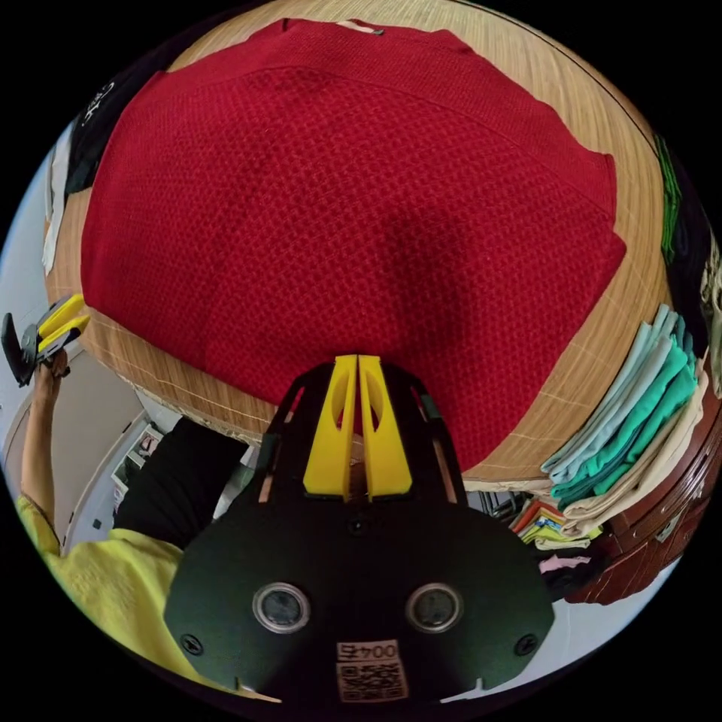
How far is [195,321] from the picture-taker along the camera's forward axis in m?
0.15

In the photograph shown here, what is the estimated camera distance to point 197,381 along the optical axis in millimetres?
226

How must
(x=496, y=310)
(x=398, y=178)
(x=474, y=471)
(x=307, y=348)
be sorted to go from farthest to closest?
(x=474, y=471) > (x=307, y=348) > (x=496, y=310) > (x=398, y=178)

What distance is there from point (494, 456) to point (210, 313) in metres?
0.37

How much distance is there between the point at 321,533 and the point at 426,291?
0.13 meters

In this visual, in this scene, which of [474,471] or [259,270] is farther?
[474,471]

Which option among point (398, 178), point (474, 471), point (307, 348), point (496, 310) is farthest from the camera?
point (474, 471)

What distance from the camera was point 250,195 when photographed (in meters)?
0.10

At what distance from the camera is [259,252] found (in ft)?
0.39

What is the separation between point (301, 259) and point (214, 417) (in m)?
0.27

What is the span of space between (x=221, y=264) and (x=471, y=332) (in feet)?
0.61

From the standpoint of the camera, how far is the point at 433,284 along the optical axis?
0.391ft

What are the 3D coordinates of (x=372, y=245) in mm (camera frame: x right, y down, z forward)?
(6, -71, 111)

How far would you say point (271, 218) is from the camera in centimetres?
10.6

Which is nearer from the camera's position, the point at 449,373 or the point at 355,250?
the point at 355,250

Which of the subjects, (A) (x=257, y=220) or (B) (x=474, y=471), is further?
(B) (x=474, y=471)

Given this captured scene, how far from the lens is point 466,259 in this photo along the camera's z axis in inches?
4.24

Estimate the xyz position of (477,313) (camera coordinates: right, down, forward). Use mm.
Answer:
(76, -35, 123)

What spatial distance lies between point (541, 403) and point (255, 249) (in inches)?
12.54

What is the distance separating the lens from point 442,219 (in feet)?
0.32

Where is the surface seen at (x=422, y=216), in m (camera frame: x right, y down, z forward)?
(0.034, -0.085, 0.099)

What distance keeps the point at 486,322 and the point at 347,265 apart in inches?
3.85

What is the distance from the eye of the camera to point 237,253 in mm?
119
